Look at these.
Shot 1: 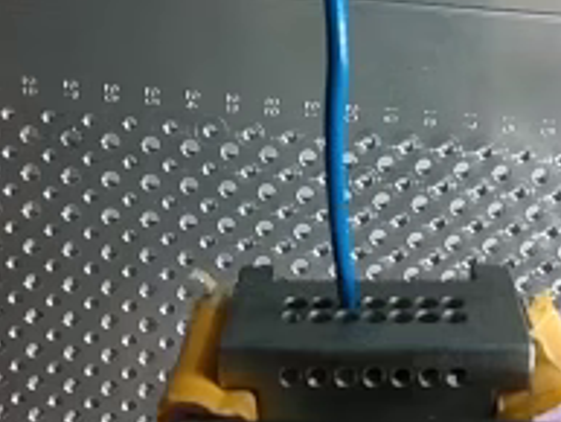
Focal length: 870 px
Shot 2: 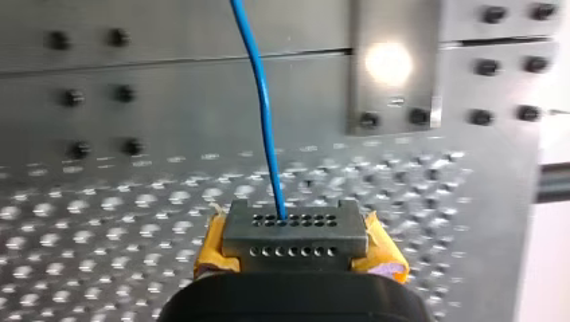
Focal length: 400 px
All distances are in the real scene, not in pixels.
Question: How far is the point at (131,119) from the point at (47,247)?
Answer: 3.8 inches

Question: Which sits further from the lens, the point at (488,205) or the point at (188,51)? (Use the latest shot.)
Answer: the point at (488,205)

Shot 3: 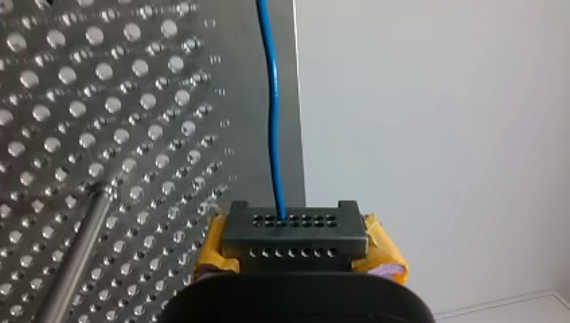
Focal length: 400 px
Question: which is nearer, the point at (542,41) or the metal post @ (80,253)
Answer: the metal post @ (80,253)

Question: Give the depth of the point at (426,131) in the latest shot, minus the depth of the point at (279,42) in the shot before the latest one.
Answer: 30.0 inches

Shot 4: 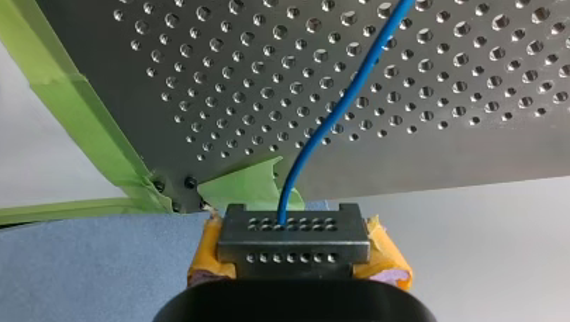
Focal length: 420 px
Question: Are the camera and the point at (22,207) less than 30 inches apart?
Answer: yep

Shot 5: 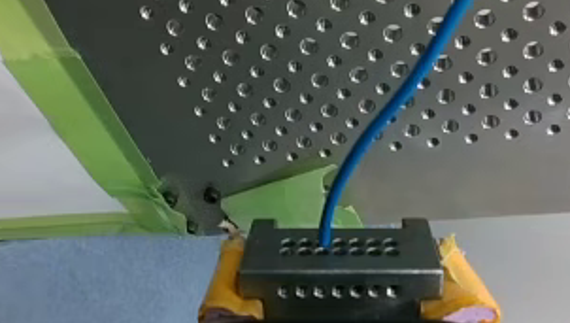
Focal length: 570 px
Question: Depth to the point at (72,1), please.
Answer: 11.0 inches

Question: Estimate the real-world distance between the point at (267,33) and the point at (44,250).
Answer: 11.4 inches

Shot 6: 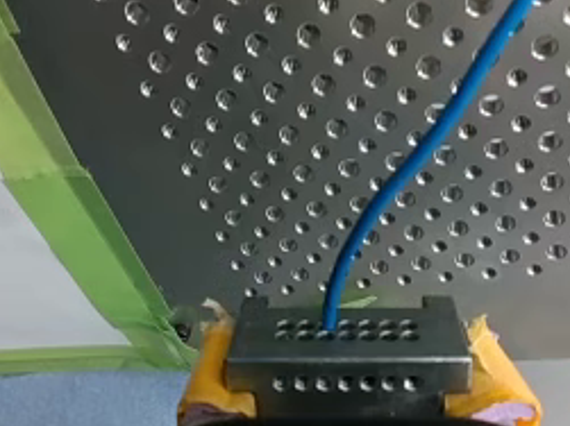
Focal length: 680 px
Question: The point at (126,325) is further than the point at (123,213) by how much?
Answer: 2.5 inches

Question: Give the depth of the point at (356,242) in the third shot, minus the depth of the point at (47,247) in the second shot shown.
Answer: -5.4 inches

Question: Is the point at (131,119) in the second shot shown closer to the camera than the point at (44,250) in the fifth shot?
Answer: yep

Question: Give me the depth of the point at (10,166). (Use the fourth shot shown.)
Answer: 14.6 inches

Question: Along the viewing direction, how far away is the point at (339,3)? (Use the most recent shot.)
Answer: 9.5 inches

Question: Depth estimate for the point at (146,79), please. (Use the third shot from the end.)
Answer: 11.3 inches

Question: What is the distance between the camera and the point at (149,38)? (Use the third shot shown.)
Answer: 9.0 inches

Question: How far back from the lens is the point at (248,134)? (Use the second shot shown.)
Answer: 9.5 inches

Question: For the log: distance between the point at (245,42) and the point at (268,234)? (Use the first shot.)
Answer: 3.9 inches

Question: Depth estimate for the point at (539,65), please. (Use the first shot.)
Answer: 16.6 inches

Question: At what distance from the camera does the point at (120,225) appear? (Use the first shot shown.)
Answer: 18.3 inches

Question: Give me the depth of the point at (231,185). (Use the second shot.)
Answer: 9.8 inches

